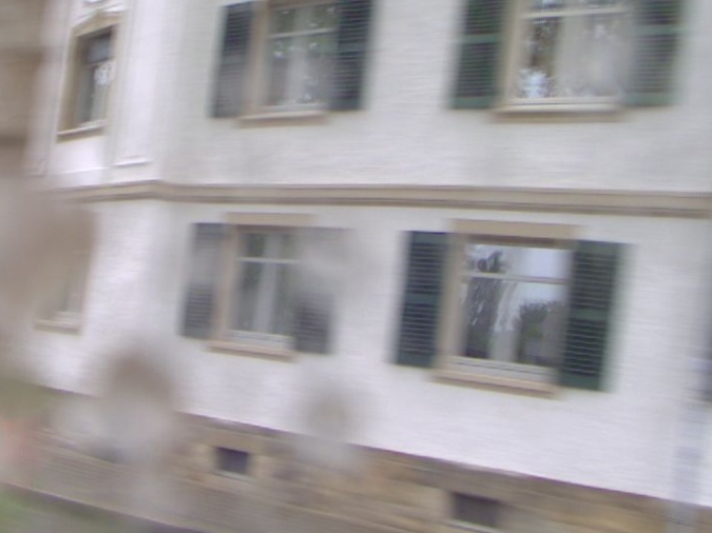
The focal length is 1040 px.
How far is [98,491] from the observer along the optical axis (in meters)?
11.4

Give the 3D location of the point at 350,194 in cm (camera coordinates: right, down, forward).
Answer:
(-9, -84, 1296)

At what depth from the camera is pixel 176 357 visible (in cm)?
1418

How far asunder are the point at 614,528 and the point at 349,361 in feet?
11.8

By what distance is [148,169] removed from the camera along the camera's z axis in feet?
48.4

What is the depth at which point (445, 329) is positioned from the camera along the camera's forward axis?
477 inches

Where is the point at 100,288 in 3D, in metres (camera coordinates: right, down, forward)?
(-3.79, 0.30, 15.14)

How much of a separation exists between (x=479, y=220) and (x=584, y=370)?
6.70ft

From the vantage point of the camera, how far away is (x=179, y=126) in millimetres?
14698

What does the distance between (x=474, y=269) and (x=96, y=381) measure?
19.0 feet

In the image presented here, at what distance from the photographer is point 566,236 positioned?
38.3 feet

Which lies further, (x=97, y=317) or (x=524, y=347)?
(x=97, y=317)

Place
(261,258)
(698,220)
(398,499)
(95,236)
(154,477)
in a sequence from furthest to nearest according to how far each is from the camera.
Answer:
(95,236)
(261,258)
(154,477)
(398,499)
(698,220)

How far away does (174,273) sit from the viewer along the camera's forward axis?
47.3 feet

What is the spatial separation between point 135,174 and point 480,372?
5975 mm

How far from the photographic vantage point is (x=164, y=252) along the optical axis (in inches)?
572

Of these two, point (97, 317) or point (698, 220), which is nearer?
point (698, 220)

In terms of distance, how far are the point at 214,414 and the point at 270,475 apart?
4.20 ft

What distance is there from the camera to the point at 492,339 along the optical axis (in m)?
12.5

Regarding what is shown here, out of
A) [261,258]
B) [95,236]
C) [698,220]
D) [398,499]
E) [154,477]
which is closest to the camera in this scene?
[698,220]

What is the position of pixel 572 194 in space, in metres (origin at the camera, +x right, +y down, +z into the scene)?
(2.29, -0.72, 11.64)

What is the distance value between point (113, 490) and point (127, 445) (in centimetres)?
256

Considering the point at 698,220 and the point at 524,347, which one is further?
the point at 524,347
